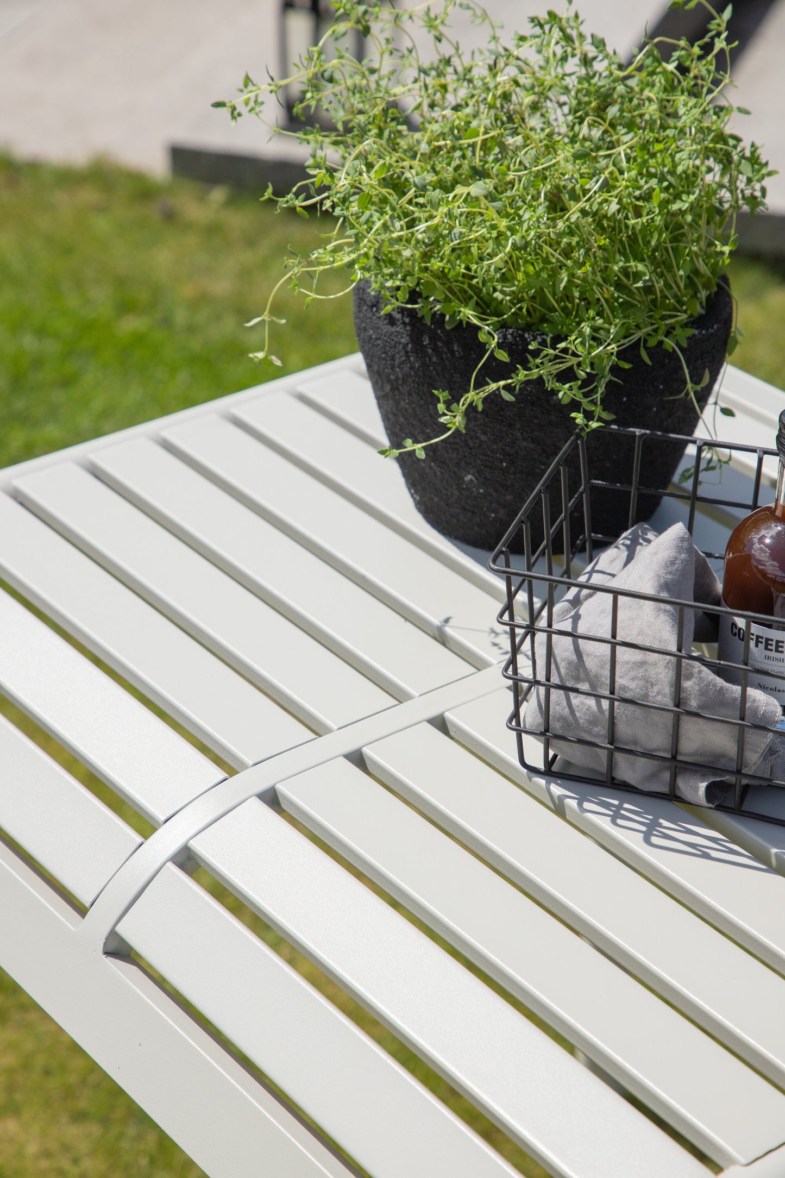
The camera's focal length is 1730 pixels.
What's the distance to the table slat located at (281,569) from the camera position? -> I'd say 0.959 m.
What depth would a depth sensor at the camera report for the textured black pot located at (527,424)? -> Maybe 0.886 m.
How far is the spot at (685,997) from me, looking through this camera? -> 0.737 m or so.
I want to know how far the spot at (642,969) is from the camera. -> It's about 0.750 m away.
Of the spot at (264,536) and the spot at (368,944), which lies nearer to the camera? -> the spot at (368,944)
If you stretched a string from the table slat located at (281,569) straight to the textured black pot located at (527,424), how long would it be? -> I'd say 0.167 m.
